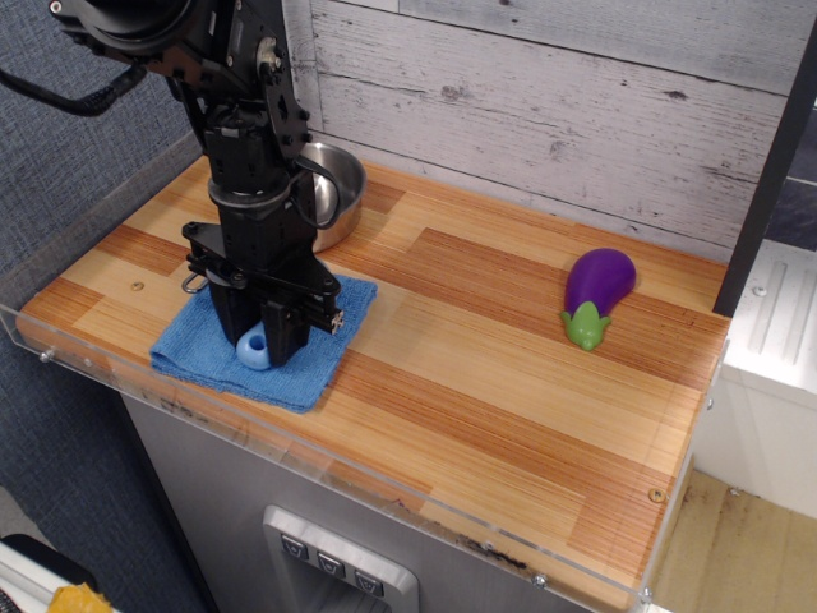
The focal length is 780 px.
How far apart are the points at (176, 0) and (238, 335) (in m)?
0.230
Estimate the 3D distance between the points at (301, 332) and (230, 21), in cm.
19.0
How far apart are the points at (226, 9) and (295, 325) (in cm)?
17.0
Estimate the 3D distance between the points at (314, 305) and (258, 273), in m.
0.034
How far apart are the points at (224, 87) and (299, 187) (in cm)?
8.7
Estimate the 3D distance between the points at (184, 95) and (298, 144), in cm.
5.9
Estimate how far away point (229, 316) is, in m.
0.438
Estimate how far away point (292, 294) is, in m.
0.407
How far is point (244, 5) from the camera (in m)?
0.310
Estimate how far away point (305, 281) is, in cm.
39.8
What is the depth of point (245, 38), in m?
0.315
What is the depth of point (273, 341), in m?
0.426
